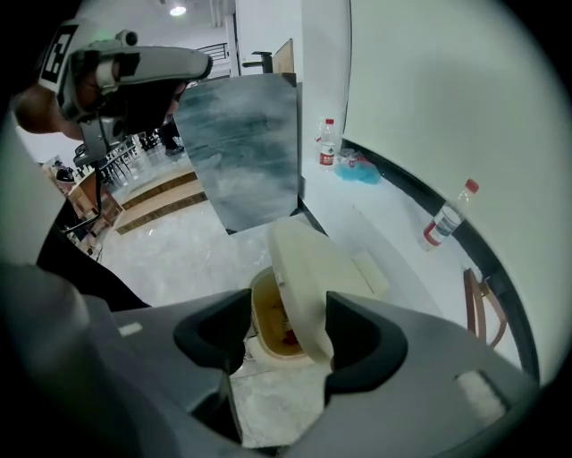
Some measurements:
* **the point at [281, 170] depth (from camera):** 26.9 inches
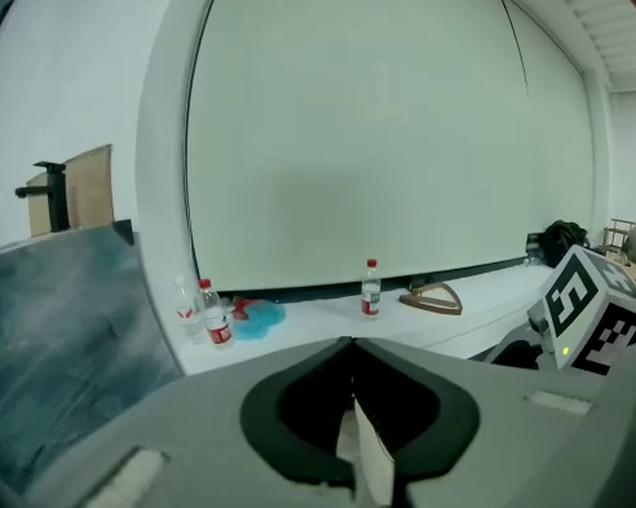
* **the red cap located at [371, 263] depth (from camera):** 24.8 inches
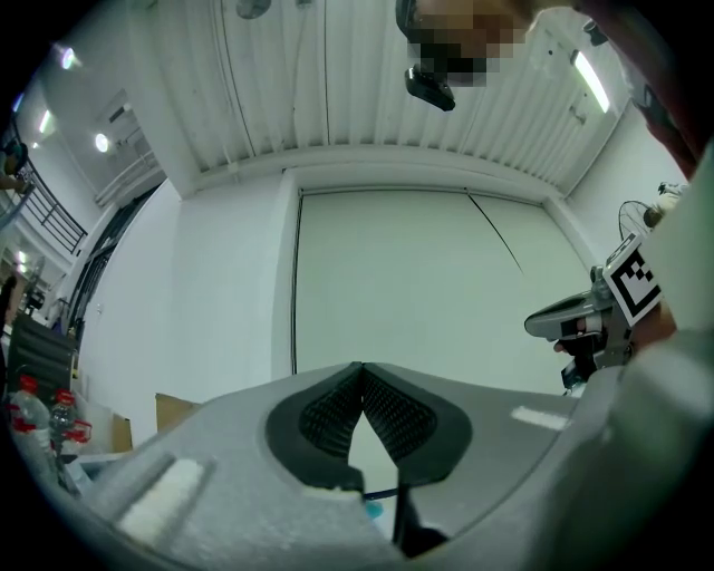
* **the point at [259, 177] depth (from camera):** 48.8 inches
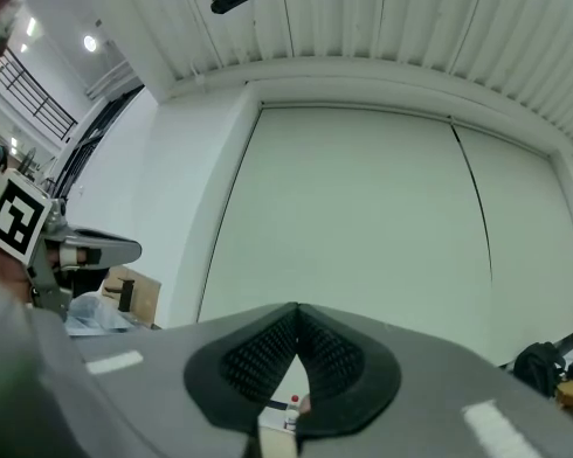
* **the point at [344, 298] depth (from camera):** 32.8 inches
